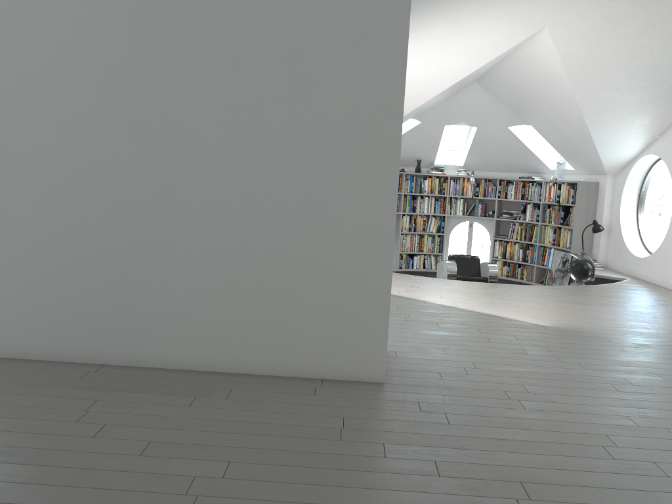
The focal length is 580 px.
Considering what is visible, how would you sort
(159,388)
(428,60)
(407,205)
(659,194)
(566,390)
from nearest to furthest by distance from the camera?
(159,388) → (566,390) → (428,60) → (407,205) → (659,194)

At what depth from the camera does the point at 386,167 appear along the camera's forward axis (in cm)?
329

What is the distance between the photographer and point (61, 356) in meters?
3.44

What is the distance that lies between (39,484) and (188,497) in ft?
1.82

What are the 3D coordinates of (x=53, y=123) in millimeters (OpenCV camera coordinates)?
(-1609, -635, 3314)

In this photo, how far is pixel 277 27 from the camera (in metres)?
3.23

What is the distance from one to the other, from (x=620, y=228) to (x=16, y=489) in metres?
8.93

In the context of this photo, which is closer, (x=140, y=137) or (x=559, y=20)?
(x=140, y=137)

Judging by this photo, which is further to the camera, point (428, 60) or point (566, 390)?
point (428, 60)

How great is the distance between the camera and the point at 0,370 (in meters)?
3.24

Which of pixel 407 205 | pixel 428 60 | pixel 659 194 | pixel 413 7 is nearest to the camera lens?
pixel 413 7

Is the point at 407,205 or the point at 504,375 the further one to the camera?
the point at 407,205

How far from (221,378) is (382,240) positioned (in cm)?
121

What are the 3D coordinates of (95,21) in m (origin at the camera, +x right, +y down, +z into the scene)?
(-1.35, -1.19, 3.25)

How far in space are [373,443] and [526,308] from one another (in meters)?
3.63

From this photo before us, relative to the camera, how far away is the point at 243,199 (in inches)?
131

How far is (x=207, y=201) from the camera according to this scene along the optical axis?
10.9 feet

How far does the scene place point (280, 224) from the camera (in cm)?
334

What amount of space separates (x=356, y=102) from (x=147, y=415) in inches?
77.2

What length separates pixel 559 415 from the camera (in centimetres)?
308

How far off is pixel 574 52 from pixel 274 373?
5.07m

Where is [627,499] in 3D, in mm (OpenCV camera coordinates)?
(1133, 1032, 2264)

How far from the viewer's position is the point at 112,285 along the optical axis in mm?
3396
